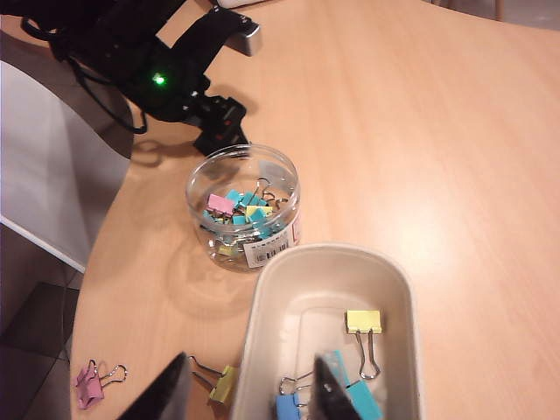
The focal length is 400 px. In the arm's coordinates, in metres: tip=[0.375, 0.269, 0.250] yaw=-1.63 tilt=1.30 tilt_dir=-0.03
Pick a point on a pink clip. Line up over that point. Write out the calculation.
Pink clip: pixel (87, 386)
Spot straight below the gripper: below the image
Gap right in the image: about -0.159 m
Gap up in the image: about 0.066 m
Image right, in the arm's axes = (cos(yaw), sin(yaw)) = (cos(-1.63), sin(-1.63)) = (-0.059, -0.998)
Image up, in the arm's axes = (-sin(yaw), cos(yaw)) = (0.998, -0.059)
Move = gap right * image right + gap up * image up = -0.159 * (-0.059, -0.998) + 0.066 * (0.998, -0.059) = (0.075, 0.155) m
Goal = tip + move = (0.375, 0.269) + (0.075, 0.155) = (0.450, 0.424) m
Distance to move = sqrt(0.075^2 + 0.155^2) = 0.172 m
Lined up before moving (within 0.02 m)? 0.172 >= 0.02, so no
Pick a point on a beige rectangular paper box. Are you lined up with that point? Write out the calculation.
Beige rectangular paper box: pixel (263, 297)
Spot straight below the gripper: below the image
Gap right in the image: about -0.021 m
Gap up in the image: about 0.109 m
Image right, in the arm's axes = (cos(yaw), sin(yaw)) = (cos(-1.63), sin(-1.63)) = (-0.059, -0.998)
Image up, in the arm's axes = (-sin(yaw), cos(yaw)) = (0.998, -0.059)
Move = gap right * image right + gap up * image up = -0.021 * (-0.059, -0.998) + 0.109 * (0.998, -0.059) = (0.110, 0.015) m
Goal = tip + move = (0.375, 0.269) + (0.110, 0.015) = (0.485, 0.284) m
Distance to move = sqrt(0.110^2 + 0.015^2) = 0.111 m
Lined up (within 0.02 m)? 0.111 >= 0.02, so no
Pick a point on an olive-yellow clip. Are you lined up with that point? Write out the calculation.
Olive-yellow clip: pixel (222, 384)
Spot straight below the gripper: below the image
Gap right in the image: about -0.054 m
Gap up in the image: about 0.066 m
Image right, in the arm's axes = (cos(yaw), sin(yaw)) = (cos(-1.63), sin(-1.63)) = (-0.059, -0.998)
Image up, in the arm's axes = (-sin(yaw), cos(yaw)) = (0.998, -0.059)
Move = gap right * image right + gap up * image up = -0.054 * (-0.059, -0.998) + 0.066 * (0.998, -0.059) = (0.069, 0.050) m
Goal = tip + move = (0.375, 0.269) + (0.069, 0.050) = (0.444, 0.319) m
Distance to move = sqrt(0.069^2 + 0.050^2) = 0.085 m
Lined up (within 0.02 m)? 0.085 >= 0.02, so no
